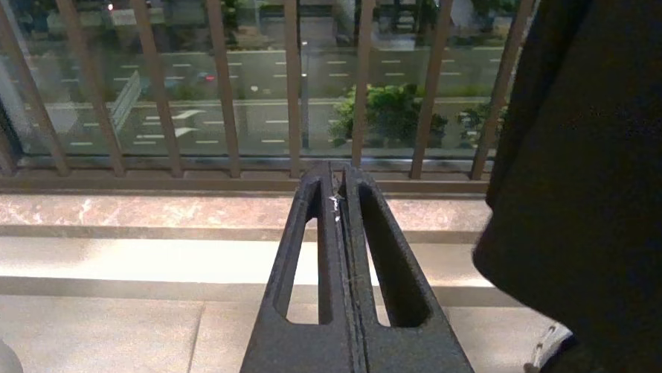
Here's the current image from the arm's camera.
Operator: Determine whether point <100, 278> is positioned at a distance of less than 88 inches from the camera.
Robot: Yep.
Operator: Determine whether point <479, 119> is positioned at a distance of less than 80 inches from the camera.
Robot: Yep.
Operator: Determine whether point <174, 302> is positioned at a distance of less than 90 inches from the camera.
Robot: Yep.
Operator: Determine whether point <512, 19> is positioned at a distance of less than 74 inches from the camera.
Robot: Yep.
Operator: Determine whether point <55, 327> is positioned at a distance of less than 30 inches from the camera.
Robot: Nope.
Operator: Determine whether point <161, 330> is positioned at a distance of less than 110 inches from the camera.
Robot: Yep.
